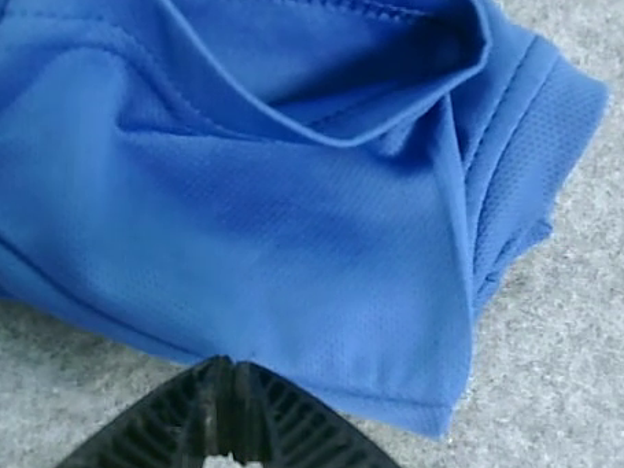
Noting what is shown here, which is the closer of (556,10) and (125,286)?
(125,286)

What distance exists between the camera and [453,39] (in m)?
0.16

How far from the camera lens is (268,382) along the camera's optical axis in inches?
4.60

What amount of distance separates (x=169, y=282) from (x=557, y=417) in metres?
0.11

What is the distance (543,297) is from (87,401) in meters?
0.12

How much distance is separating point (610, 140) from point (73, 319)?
158 millimetres

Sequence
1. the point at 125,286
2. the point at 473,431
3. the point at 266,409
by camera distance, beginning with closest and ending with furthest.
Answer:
1. the point at 266,409
2. the point at 125,286
3. the point at 473,431

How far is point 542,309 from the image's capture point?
6.86 inches

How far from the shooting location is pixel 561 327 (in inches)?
6.89

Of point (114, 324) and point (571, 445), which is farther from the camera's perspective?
point (571, 445)

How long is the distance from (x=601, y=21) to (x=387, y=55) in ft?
0.26

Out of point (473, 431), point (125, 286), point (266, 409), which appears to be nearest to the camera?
point (266, 409)

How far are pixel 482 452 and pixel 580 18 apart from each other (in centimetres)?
13.0

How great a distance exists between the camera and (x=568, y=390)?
0.17m

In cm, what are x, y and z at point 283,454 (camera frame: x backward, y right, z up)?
(-9.6, -0.5, -3.5)

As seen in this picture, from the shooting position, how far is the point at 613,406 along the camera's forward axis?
17.6 cm

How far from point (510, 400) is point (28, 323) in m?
0.13

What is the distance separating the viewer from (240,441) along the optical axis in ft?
0.38

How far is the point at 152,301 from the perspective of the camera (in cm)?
13.3

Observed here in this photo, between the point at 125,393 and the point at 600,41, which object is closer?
the point at 125,393

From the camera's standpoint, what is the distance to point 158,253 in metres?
0.13

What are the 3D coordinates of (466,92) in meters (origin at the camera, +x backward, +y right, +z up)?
(-0.156, 0.039, 0.035)

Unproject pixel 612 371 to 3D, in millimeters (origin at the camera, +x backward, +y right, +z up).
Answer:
(-177, 86, -40)
